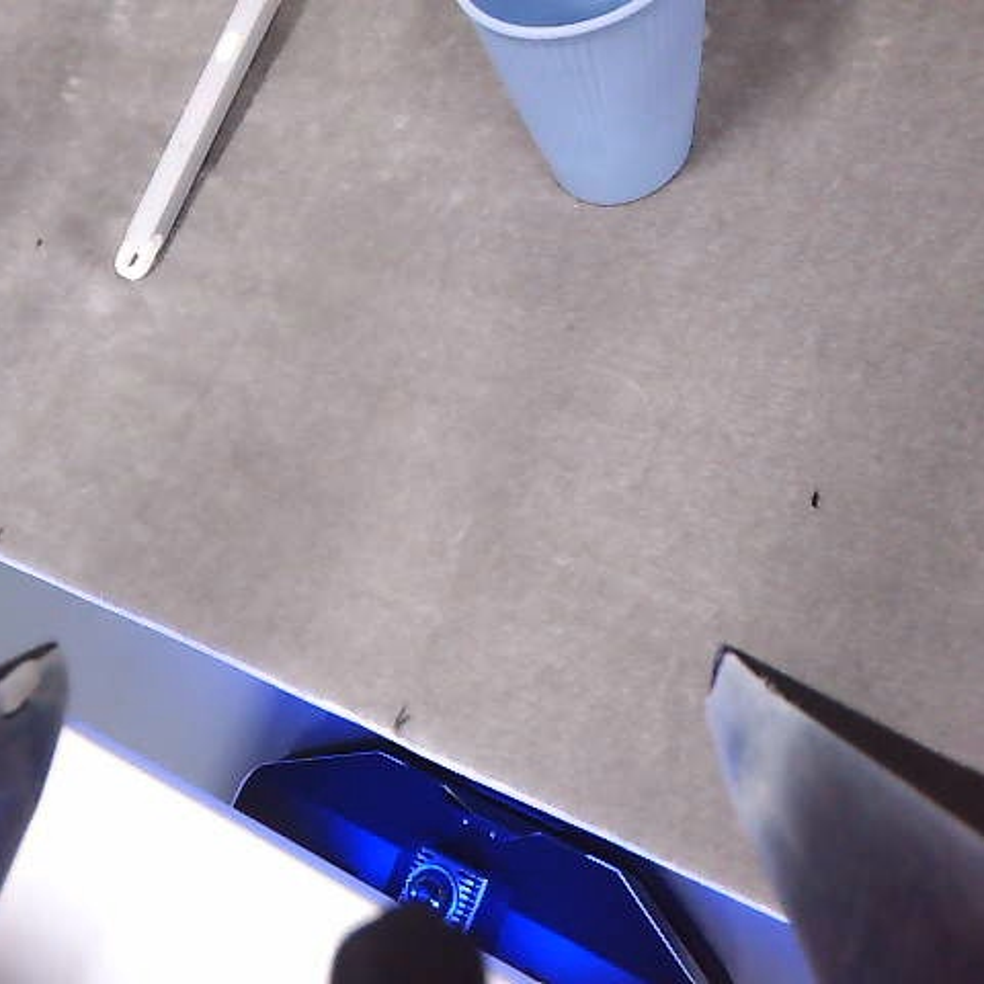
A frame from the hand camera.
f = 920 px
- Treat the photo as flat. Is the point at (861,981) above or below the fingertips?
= below
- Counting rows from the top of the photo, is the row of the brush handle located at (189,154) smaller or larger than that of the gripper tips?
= smaller
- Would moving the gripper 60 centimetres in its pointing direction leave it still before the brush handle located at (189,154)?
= no
